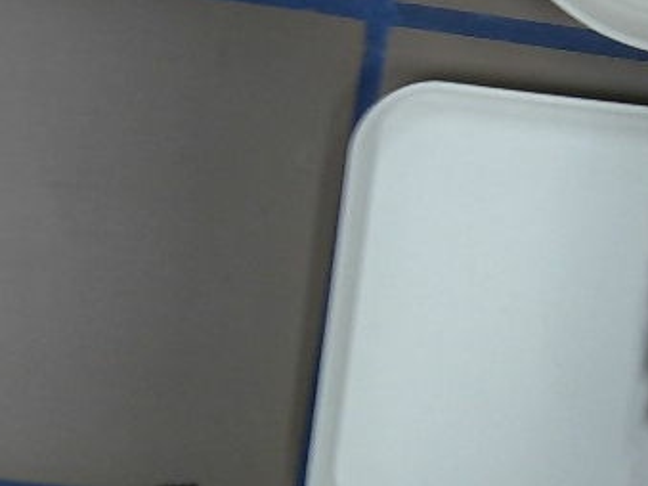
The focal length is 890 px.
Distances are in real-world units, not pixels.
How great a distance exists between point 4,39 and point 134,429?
7.14 inches

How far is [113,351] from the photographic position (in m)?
0.411

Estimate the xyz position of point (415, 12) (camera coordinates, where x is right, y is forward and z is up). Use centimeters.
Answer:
(3.8, 36.0, 9.5)

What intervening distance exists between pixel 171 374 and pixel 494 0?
21.7 cm

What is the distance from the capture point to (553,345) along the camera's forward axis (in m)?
0.401

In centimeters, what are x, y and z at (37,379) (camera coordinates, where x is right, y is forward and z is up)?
(-12.8, 41.6, -6.1)

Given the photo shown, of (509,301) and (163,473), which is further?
(163,473)

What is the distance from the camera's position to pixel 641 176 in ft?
1.233

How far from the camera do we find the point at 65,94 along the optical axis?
1.235ft

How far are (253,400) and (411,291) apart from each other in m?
0.089

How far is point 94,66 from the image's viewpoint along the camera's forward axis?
0.372 m

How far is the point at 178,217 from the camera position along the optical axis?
391mm

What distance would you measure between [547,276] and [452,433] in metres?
0.087

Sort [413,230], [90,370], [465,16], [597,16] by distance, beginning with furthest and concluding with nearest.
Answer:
1. [90,370]
2. [413,230]
3. [465,16]
4. [597,16]

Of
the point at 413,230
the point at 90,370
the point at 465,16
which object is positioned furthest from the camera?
the point at 90,370

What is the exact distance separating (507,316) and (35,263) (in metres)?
0.208

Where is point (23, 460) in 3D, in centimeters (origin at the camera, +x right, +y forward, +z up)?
(-13.7, 42.9, -9.9)

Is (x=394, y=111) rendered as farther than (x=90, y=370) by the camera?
No

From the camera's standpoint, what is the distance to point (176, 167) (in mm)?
384

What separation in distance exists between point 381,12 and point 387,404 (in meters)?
0.176

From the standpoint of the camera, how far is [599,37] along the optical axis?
36.0 centimetres

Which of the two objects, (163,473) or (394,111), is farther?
(163,473)

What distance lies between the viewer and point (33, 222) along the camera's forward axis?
1.292 feet
